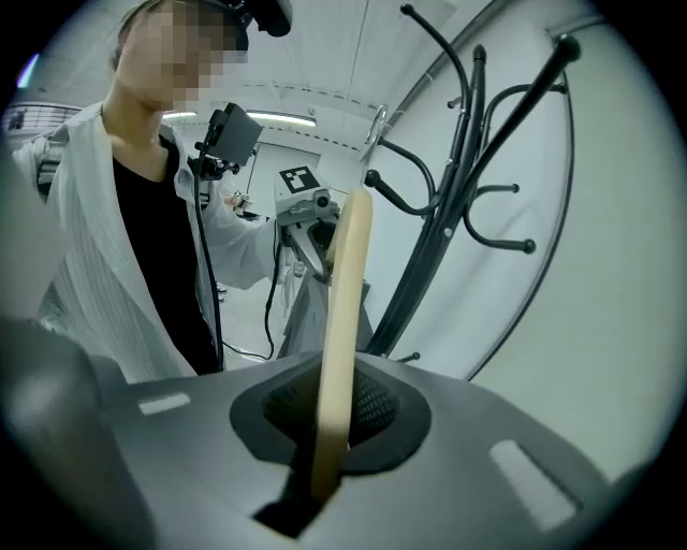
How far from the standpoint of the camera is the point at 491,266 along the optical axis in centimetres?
34.3

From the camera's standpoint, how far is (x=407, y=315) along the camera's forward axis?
0.821 ft

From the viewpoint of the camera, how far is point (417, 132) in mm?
1007

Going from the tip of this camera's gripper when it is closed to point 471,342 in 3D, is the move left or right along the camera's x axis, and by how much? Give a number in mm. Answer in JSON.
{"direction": "right", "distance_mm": 392}

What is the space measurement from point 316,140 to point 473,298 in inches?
179.15

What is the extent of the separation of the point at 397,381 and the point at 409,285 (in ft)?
0.632

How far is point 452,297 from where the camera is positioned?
1.504 feet

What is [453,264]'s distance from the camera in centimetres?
48.5

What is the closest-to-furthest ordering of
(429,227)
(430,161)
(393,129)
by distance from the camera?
(429,227)
(430,161)
(393,129)

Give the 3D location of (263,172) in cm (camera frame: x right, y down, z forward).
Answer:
(-208.7, -264.3, 361.2)

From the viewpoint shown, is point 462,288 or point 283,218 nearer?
point 283,218

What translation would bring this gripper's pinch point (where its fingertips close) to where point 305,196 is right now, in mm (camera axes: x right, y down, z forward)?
(-54, -178, 139)

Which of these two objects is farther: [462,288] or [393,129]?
[393,129]

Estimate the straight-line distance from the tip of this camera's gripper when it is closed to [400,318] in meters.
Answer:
0.182

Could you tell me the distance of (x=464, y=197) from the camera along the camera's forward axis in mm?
176

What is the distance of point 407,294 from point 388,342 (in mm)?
98

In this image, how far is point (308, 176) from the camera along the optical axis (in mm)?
253

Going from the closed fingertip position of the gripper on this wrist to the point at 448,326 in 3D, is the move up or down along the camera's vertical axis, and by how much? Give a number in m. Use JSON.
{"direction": "down", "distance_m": 0.114}

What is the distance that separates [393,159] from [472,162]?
5.711 feet

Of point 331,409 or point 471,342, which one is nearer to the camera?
point 331,409

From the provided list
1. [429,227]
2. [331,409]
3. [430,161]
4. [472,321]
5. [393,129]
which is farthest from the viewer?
[393,129]

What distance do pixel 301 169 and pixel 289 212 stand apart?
3.40 inches

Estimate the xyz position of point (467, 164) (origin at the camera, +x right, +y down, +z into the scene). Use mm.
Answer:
(172, -150, 167)

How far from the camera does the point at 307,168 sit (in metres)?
0.258

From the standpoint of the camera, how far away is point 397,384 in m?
0.067

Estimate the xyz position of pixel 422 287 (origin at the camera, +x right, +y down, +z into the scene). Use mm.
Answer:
(122, 22, 235)

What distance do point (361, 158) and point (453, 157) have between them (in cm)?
406.0
